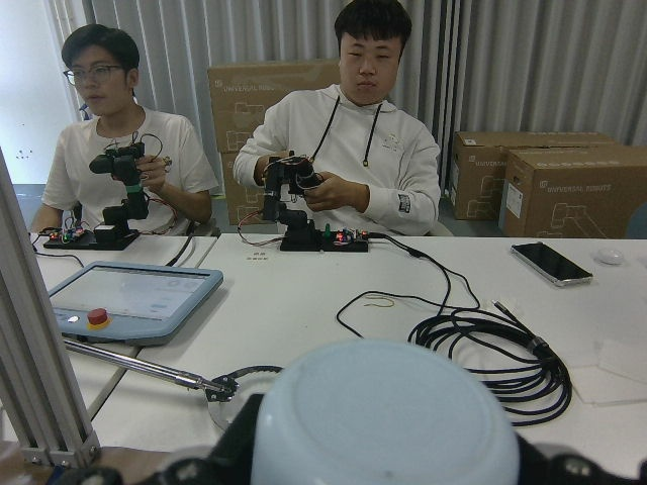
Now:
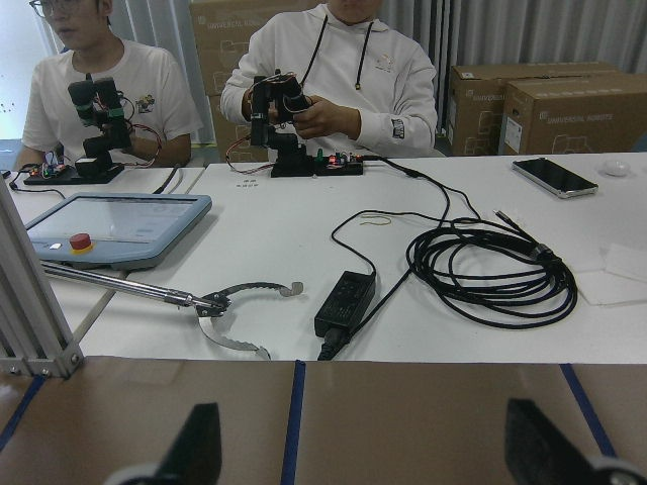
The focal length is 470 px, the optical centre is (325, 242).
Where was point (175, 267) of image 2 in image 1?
[185, 344]
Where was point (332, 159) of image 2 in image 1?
[338, 235]
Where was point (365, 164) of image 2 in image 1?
[370, 241]
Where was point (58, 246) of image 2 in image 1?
[75, 319]
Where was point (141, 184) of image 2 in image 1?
[155, 254]
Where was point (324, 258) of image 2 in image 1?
[329, 340]
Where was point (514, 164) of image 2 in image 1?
[512, 247]
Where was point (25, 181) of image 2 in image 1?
[45, 244]
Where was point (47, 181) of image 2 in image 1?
[65, 245]
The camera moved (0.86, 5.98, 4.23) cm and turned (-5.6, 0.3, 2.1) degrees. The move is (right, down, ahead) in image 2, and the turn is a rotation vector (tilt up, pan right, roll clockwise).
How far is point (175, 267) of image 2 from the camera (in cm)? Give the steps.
Same point in image 1: (185, 344)
Lens distortion: small
Corrected for the turn = (185, 344) rotated by (5.6, -0.3, -2.1) degrees = (188, 302)
Parallax in y = 302 - 267 = 35 px
Pixels from centre = 302 - 242 = 60 px
Depth = (focal length * move down - pixels from centre * move ahead) / parallax = (470 * 5.98 - 60 * 4.23) / 35 = (2810.6 - 253.8) / 35 = 2556.8 / 35 = 73.1 cm
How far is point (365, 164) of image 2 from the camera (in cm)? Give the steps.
Same point in image 1: (370, 241)
Lens distortion: small
Corrected for the turn = (370, 241) rotated by (5.6, -0.3, -2.1) degrees = (367, 193)
Parallax in y = 193 - 164 = 29 px
Pixels from centre = 193 - 242 = -49 px
Depth = (focal length * move down - pixels from centre * move ahead) / parallax = (470 * 5.98 - (-49) * 4.23) / 29 = (2810.6 - (-207.27)) / 29 = 3017.87 / 29 = 104.1 cm
